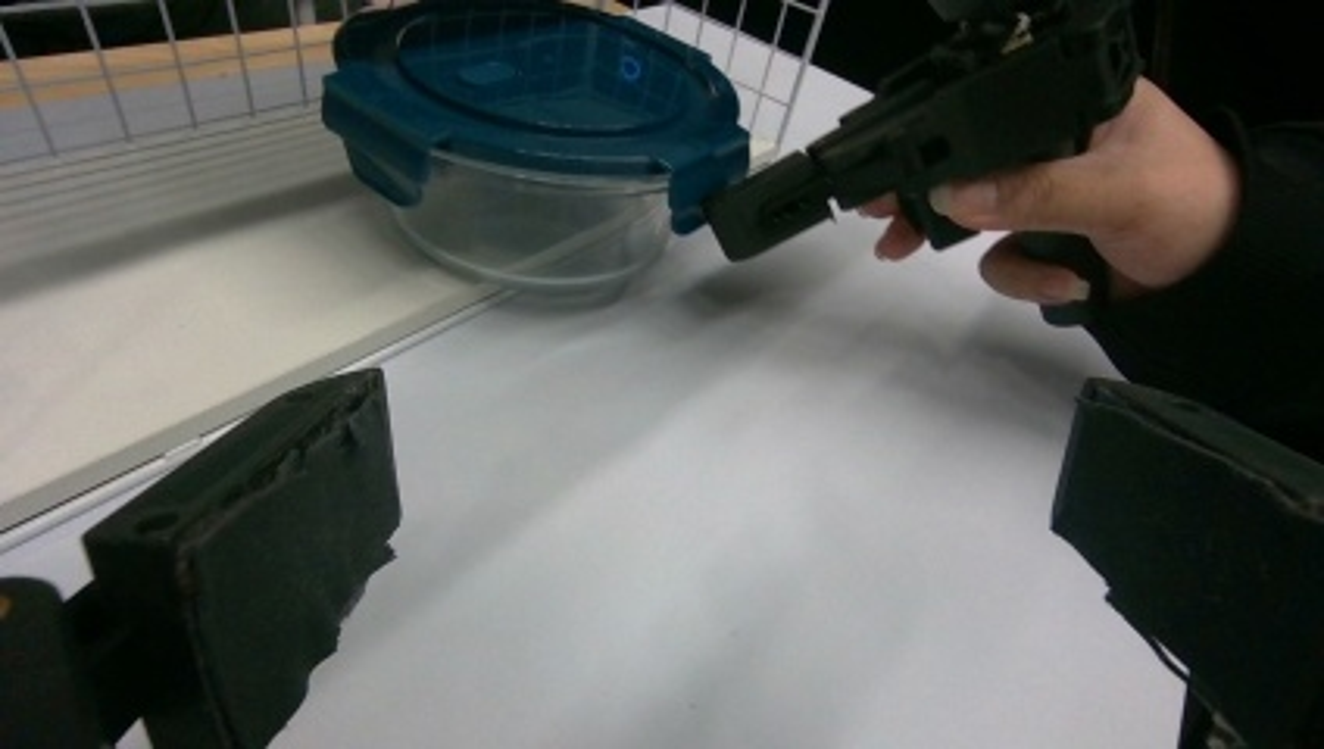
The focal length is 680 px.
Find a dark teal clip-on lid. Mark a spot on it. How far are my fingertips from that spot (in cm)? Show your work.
Where the fingertips would meet: pixel (723, 413), depth ≈ 11.2 cm
Dark teal clip-on lid: pixel (526, 85), depth ≈ 27.4 cm
Forward = object depth - fingertip depth = 27.4 - 11.2 = 16.2 cm
Right of the fingertips ≈ -6.5 cm
Down from the fingertips ≈ -12.4 cm
Total distance = sqrt(forward^2 + right^2 + down^2) = sqrt(16.2^2 + (-6.5)^2 + (-12.4)^2) = 21.4 cm
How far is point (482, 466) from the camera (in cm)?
21.7
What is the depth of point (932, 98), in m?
0.207
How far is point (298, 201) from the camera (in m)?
0.272
